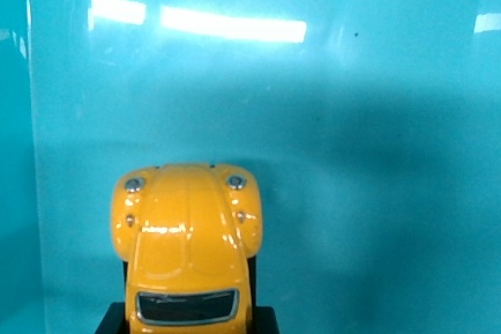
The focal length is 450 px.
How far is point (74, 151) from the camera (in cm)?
20.2
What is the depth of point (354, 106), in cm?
18.7
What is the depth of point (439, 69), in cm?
18.1
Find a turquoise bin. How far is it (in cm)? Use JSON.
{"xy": [375, 51], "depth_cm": 18.2}
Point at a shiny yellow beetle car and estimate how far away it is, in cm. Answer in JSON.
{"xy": [186, 221], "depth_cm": 13.1}
